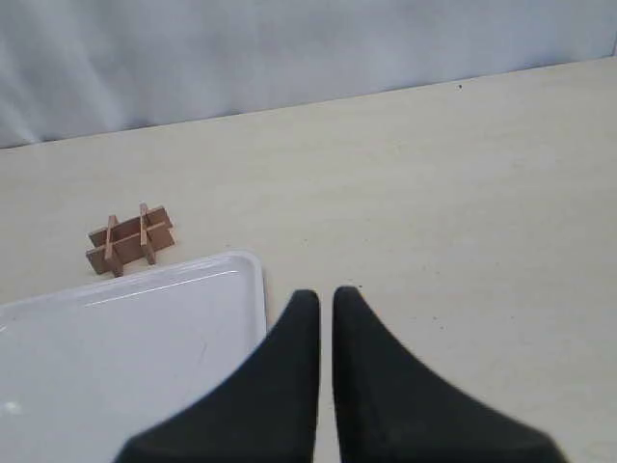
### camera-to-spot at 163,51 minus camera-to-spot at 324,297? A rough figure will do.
255 mm

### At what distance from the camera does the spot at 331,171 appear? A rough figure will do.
519 mm

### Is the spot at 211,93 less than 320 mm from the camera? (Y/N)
N

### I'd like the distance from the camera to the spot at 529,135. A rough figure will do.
508 mm

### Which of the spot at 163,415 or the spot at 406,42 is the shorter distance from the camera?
the spot at 163,415

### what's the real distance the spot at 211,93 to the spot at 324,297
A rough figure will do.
401 mm

